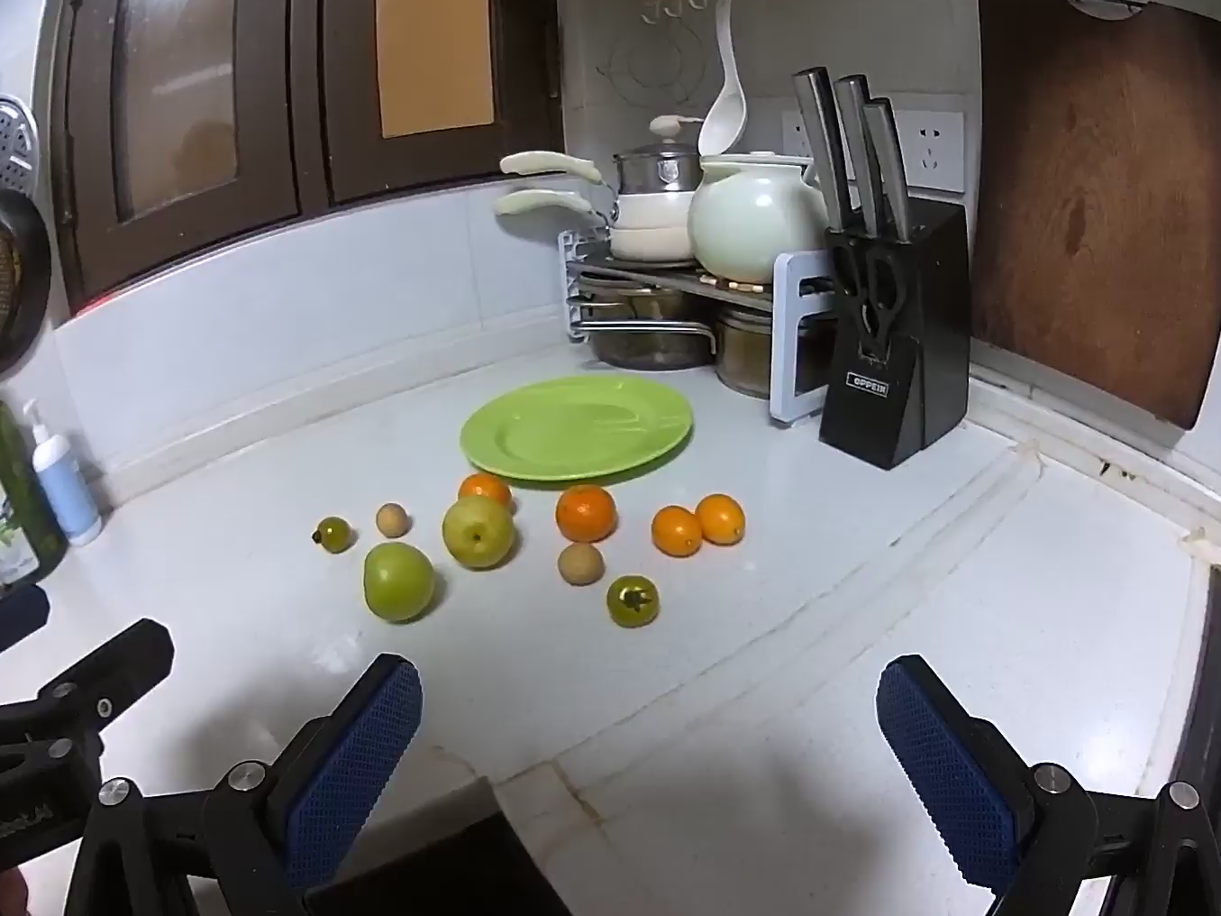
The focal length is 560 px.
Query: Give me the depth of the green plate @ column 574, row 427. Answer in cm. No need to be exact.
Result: Maybe 54 cm.
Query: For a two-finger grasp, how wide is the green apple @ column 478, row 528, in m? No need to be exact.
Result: Somewhere near 0.05 m.
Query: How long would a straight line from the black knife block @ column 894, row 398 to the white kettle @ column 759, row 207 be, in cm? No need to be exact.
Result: approx 21 cm
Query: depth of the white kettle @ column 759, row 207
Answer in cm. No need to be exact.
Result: I'd estimate 45 cm.
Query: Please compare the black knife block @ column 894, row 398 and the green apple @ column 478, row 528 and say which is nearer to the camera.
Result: the green apple
